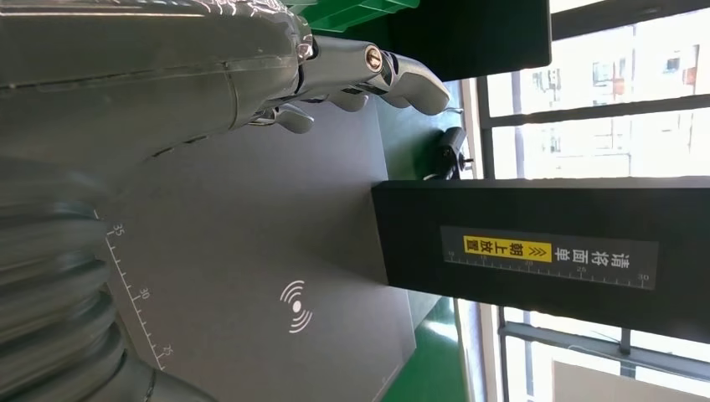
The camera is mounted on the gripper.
does the spot at pixel column 553, row 219 exceed 60 cm in distance from the camera
no

In this picture, how far from the camera is the spot at pixel column 619, row 202, in centimeters? Reply in plain English.
Roughly 30.4 cm from the viewpoint.

I want to know how far the spot at pixel column 516, row 212 is from the camera. Answer in centimeters. Reply in plain English.
Depth: 34.8 cm.

Kindly provide the distance between the spot at pixel column 553, row 219 and the spot at pixel column 551, row 204. Answer in centimeters. Reply in plain English.
Somewhere around 1.5 cm.

How far back from the lens is the spot at pixel column 498, row 207, in centimeters? Reply in plain English.
It's about 35.4 cm away.

Estimate the camera's range to the spot at pixel column 681, row 318. Answer in centimeters. Reply in plain English.
About 30.6 cm from the camera.

how far away is the spot at pixel column 607, row 231 from the camera in this shot
Answer in centimeters. Reply in plain English.
31.5 cm from the camera.

